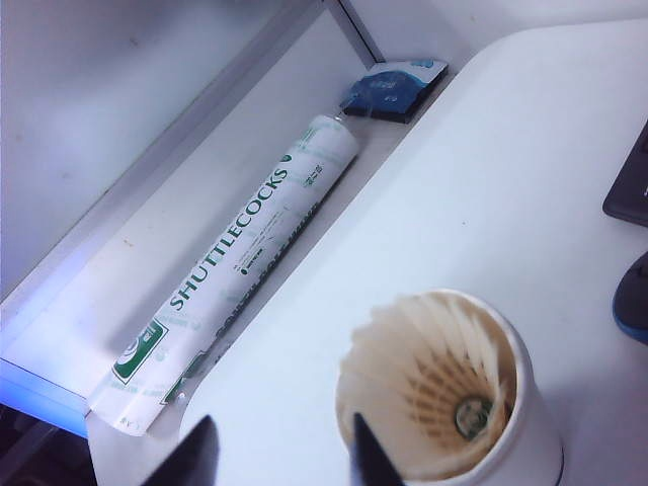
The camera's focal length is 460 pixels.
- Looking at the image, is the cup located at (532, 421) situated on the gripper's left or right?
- For the cup located at (532, 421), it's right.
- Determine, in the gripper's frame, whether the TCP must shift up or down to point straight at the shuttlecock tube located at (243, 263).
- In the gripper's own frame, pointing straight at the shuttlecock tube located at (243, 263) requires the gripper to move down.
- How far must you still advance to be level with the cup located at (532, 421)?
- Roughly 3.7 centimetres ahead of the tips.
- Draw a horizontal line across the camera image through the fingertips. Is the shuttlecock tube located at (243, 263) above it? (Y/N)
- Y.
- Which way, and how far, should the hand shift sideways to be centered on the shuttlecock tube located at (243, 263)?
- 9.2 centimetres left to line up with the shuttlecock tube located at (243, 263).
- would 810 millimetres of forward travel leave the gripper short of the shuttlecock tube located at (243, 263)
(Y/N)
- N
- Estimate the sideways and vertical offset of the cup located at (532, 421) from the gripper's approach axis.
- Aligning the claw with the cup located at (532, 421) in the gripper frame takes 7.4 centimetres right and 4.7 centimetres down.
